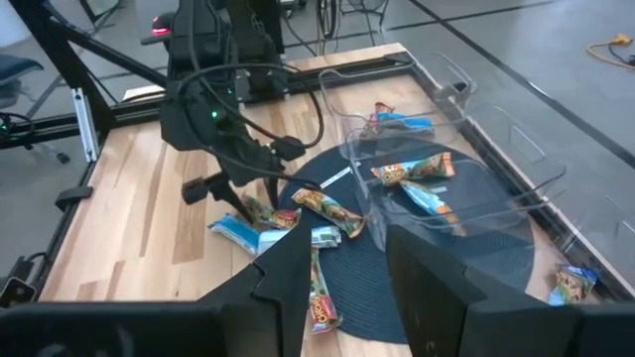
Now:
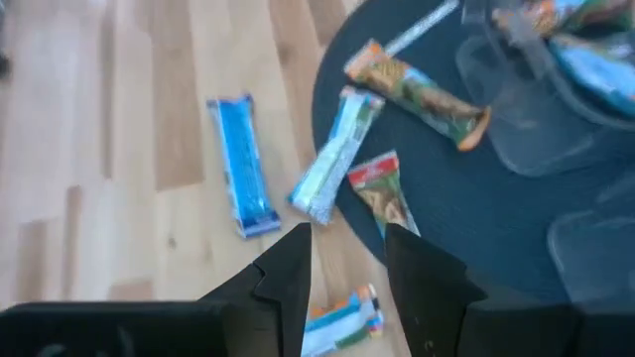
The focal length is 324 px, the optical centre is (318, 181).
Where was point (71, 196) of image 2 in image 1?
[117, 266]
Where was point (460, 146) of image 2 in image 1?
[351, 235]
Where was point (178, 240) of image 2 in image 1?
[181, 292]
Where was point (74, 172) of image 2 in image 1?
[122, 252]
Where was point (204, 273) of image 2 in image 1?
hidden
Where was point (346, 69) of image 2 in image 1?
[293, 197]
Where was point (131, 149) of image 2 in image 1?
[160, 239]
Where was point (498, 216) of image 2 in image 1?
[372, 275]
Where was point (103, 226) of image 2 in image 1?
[134, 284]
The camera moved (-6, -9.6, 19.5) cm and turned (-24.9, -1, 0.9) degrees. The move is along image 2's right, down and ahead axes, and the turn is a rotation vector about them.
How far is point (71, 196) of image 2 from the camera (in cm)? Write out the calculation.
Same point in image 1: (117, 266)
Lens distortion: small
With the camera's turn undone = (117, 266) rotated by (24.9, 1, -0.9) degrees = (129, 126)
Disparity in y = 126 - 196 = -70 px
Pixels from centre = 126 - 181 = -55 px
Depth = (focal length × move down - pixels from centre × move ahead) / disparity = (324 × (-9.6) - (-55) × 19.5) / (-70) = (-3110.4 - (-1072.5)) / (-70) = -2037.9 / (-70) = 29.1 cm
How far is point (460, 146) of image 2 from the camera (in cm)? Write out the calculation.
Same point in image 1: (351, 235)
Lens distortion: small
With the camera's turn undone = (351, 235) rotated by (24.9, 1, -0.9) degrees = (357, 91)
Disparity in x = 357 - 460 = -103 px
Pixels from centre = 357 - 318 = 39 px
Depth = (focal length × move right - pixels from centre × move ahead) / disparity = (324 × (-6) - 39 × 19.5) / (-103) = (-1944 - 760.5) / (-103) = -2704.5 / (-103) = 26.3 cm
